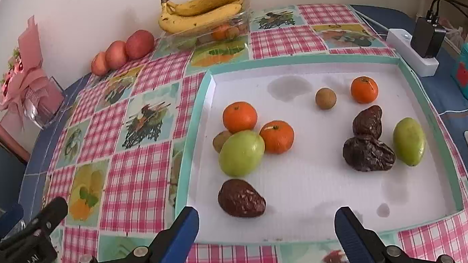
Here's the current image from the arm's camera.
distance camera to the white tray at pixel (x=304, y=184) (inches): 8.1
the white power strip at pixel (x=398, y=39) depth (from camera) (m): 0.282
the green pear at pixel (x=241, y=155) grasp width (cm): 5.1
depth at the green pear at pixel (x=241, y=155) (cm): 19.1
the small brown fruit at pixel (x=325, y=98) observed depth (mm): 230
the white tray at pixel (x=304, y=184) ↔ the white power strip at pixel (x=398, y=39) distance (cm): 32.9
